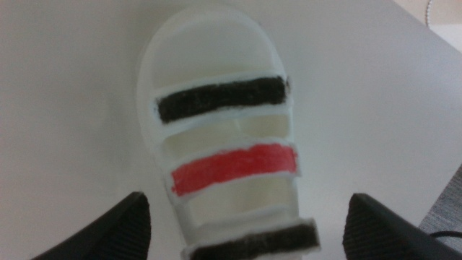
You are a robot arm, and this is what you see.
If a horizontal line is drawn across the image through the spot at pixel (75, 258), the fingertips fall above it.
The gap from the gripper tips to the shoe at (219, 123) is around 3.7 cm.
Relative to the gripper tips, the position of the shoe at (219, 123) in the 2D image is higher.
